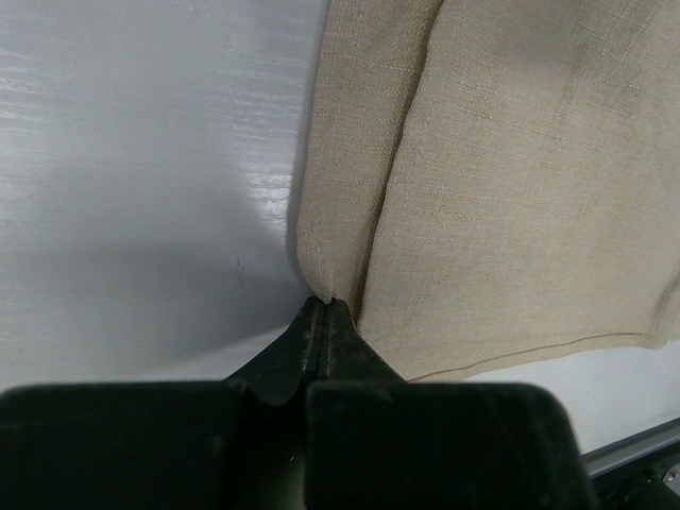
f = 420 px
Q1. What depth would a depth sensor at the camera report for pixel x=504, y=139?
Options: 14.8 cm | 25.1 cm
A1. 14.8 cm

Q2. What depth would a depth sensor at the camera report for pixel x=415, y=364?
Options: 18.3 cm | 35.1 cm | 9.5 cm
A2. 18.3 cm

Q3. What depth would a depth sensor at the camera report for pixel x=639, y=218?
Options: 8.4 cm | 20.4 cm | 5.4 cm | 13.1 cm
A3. 20.4 cm

